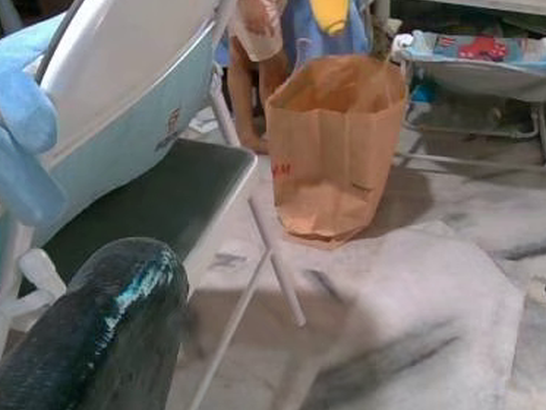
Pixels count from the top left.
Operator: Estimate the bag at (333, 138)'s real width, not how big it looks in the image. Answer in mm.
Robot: Just about 271 millimeters.
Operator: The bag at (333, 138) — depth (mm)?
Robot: 1192 millimeters.
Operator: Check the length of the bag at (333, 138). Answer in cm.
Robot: Roughly 41.6 centimeters.
